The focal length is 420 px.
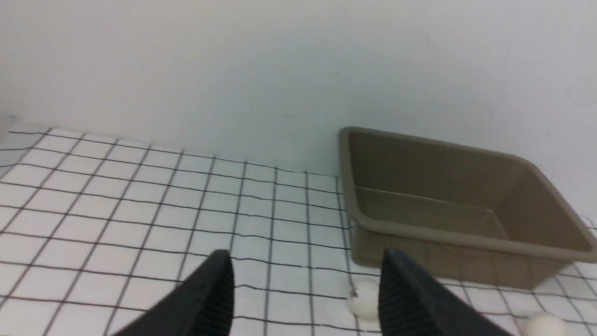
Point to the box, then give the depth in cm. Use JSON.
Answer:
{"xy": [419, 232], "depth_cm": 43.4}

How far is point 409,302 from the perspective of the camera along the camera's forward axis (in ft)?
0.31

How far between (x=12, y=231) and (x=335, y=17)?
0.44 metres

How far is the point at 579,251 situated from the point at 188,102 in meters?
0.53

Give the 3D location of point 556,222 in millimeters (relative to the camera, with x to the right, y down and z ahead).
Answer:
(339, 65, 559)

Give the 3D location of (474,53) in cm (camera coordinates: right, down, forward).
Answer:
(22.9, -15.8, 55.6)

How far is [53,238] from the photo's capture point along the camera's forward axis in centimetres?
44.3

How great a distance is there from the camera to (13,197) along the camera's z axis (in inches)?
18.83

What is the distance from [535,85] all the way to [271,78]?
360 mm

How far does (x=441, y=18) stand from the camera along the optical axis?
53.5cm

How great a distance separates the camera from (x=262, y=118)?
2.045 feet

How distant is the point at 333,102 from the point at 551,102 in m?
0.30

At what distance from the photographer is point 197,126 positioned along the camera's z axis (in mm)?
636

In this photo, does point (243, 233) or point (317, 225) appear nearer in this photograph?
point (243, 233)

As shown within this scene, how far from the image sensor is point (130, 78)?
0.60 m

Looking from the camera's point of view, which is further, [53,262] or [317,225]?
[317,225]

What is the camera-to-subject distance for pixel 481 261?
0.47 m
